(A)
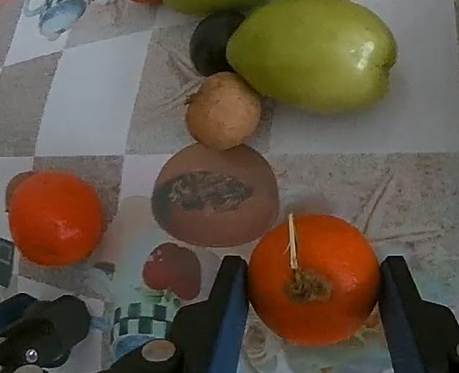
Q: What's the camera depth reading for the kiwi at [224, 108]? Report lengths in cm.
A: I'd say 14.1 centimetres.
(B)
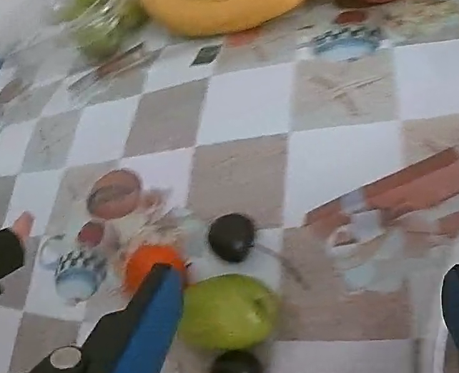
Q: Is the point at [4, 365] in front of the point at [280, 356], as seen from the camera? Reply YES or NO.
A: NO
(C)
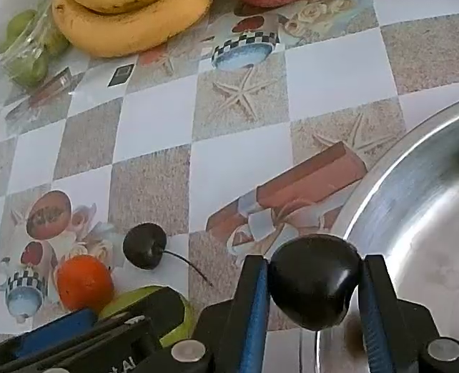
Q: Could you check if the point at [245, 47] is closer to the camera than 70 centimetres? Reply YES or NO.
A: YES
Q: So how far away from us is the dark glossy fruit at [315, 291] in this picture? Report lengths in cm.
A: 10.8 centimetres.
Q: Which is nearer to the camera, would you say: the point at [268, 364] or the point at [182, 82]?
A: The point at [268, 364] sits closer.
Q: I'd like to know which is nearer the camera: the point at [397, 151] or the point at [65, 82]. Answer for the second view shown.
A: The point at [397, 151] is closest.
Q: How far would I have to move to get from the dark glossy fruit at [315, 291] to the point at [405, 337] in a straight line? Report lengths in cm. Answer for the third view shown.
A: That's roughly 3.1 centimetres.
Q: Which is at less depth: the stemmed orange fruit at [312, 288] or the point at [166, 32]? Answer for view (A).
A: It looks like the stemmed orange fruit at [312, 288] is nearer.
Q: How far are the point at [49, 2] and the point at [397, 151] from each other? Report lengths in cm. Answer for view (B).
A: I get 46.1 centimetres.
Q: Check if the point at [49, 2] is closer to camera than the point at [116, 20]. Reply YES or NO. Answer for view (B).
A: NO
